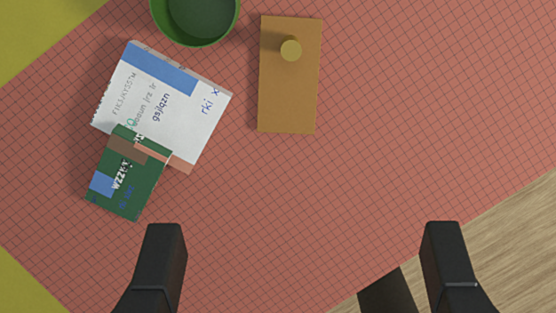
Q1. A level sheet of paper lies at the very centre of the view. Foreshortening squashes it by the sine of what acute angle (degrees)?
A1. 72

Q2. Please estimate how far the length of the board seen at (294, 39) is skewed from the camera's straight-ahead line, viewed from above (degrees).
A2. 0

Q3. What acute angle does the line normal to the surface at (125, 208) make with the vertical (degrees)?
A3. 16

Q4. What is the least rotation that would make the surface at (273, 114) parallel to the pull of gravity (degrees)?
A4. 90

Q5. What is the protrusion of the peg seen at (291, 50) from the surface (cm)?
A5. 5

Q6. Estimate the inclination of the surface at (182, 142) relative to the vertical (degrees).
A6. 90

